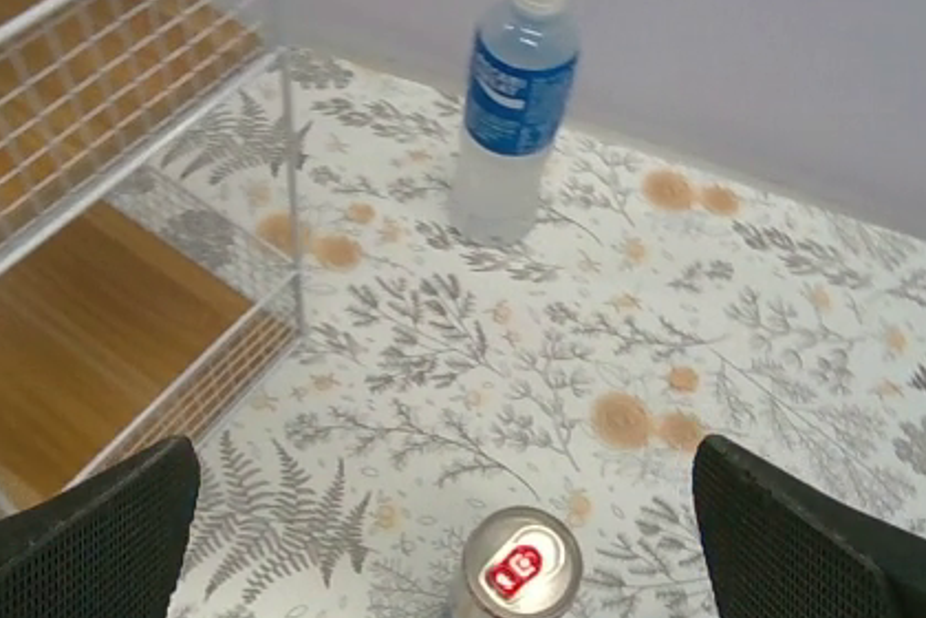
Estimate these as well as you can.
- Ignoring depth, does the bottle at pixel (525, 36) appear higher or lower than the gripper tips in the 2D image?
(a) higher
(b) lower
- a
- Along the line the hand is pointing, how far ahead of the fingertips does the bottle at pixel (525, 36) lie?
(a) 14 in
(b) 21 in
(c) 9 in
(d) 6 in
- a
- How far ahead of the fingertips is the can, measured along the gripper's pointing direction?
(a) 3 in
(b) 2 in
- a
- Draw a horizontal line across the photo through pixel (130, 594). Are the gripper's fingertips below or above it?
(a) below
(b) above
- b
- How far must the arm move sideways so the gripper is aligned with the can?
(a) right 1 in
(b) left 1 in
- a
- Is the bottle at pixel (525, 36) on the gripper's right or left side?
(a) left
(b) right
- b
